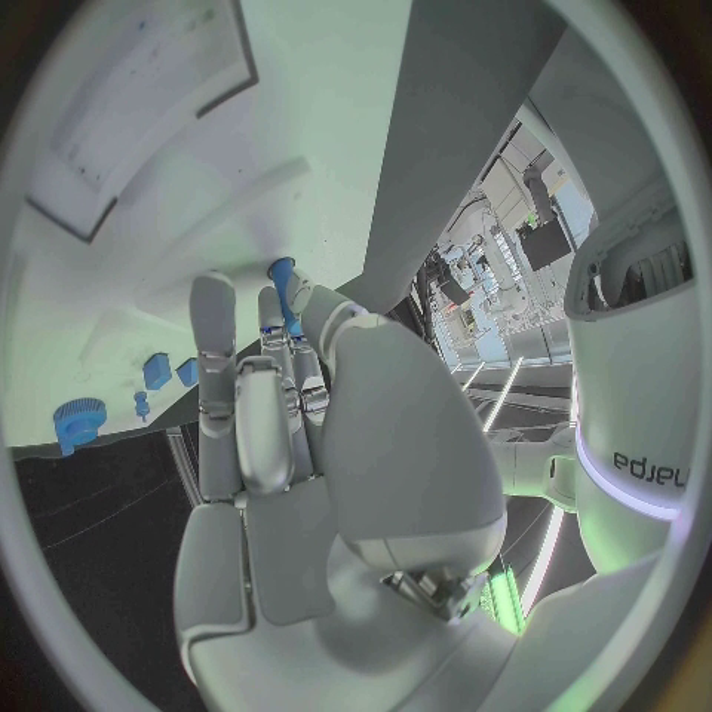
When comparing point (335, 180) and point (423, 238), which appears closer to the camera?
point (335, 180)

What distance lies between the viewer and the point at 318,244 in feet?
0.48

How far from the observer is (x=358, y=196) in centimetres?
12.6

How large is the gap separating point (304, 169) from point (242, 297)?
93 mm

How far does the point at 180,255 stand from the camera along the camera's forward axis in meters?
0.08

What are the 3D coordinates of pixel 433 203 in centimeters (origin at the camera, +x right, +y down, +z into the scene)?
(9.7, -14.0, 19.3)

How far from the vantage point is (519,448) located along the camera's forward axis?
318mm

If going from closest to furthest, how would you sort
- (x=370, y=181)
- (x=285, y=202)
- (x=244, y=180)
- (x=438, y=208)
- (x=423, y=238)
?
(x=244, y=180) < (x=285, y=202) < (x=370, y=181) < (x=438, y=208) < (x=423, y=238)

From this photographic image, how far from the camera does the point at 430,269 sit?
2.37 metres

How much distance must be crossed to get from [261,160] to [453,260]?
376.9cm

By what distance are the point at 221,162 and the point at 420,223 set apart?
227 millimetres

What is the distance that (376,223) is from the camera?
172 mm

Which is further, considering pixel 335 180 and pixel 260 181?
pixel 335 180

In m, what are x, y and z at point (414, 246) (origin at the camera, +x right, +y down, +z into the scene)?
(0.100, -0.133, 0.279)

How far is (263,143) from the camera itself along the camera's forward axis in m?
0.06

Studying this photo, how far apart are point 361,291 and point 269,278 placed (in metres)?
0.20

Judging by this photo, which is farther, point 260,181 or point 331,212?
point 331,212

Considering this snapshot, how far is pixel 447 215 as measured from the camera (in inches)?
9.30

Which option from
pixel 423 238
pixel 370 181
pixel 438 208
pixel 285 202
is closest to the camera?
pixel 285 202

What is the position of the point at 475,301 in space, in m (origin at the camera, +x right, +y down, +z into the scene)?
(2.221, -0.761, 3.067)

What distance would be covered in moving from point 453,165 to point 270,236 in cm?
17.4

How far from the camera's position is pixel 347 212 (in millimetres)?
136
